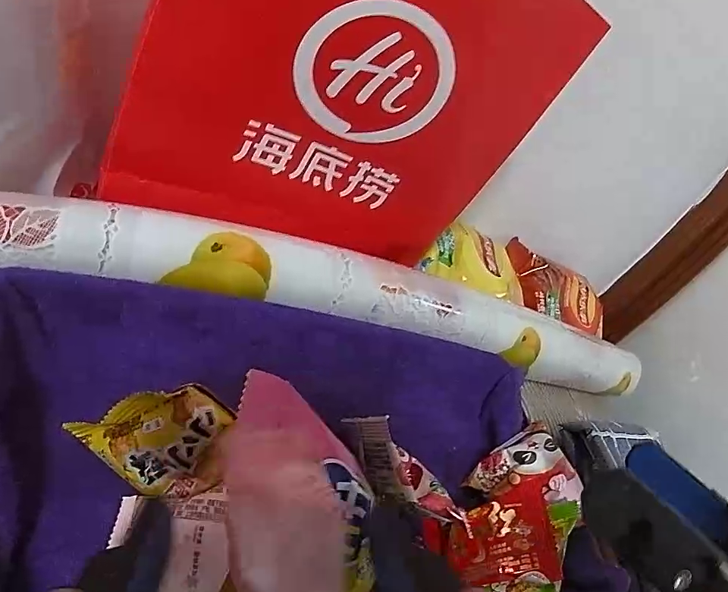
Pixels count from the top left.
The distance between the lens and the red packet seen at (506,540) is 0.20 metres.
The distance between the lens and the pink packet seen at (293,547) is 0.11 metres.
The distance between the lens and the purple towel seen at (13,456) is 0.12 metres.
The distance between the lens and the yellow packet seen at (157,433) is 0.14 metres.
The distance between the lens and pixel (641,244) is 0.61 metres.
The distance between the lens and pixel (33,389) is 0.15 metres.
